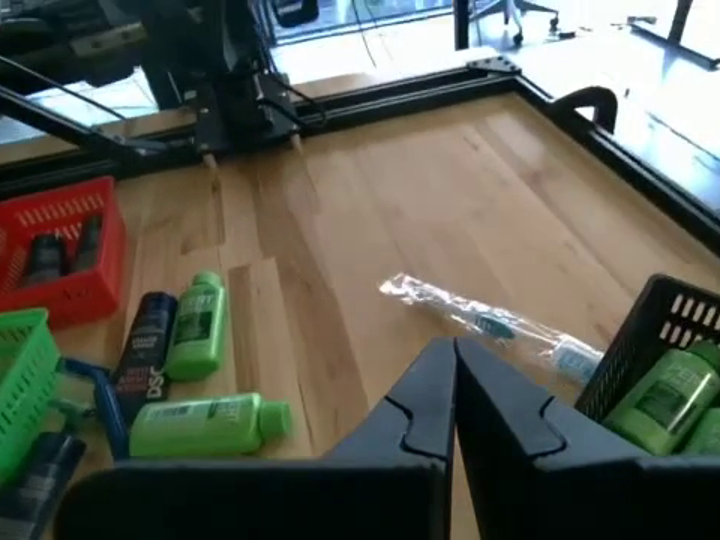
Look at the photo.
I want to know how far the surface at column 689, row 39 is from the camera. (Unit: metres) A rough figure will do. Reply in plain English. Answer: From the lens, the surface at column 689, row 39 is about 2.70 metres away.
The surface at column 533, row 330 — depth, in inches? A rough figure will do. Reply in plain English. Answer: The depth of the surface at column 533, row 330 is 14 inches.
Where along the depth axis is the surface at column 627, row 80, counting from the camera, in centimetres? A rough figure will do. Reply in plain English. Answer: In camera coordinates, the surface at column 627, row 80 has a depth of 250 centimetres.
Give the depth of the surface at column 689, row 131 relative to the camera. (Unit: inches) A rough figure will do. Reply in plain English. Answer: The distance between the lens and the surface at column 689, row 131 is 81 inches.
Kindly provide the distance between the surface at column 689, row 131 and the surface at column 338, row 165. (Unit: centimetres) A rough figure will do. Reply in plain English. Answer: Measured in 3D, the distance from the surface at column 689, row 131 to the surface at column 338, row 165 is 218 centimetres.
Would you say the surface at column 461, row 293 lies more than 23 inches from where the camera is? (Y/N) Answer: N
